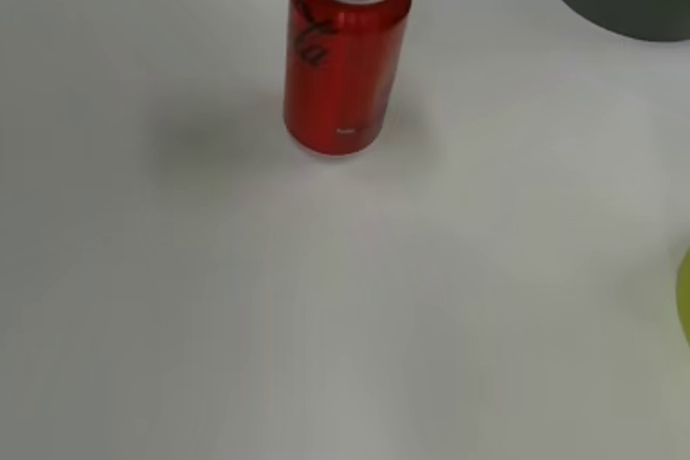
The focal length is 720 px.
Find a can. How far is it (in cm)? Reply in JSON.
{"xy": [350, 9], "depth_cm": 35.4}
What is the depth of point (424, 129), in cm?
48.3
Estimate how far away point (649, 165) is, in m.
0.484
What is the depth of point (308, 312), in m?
0.412
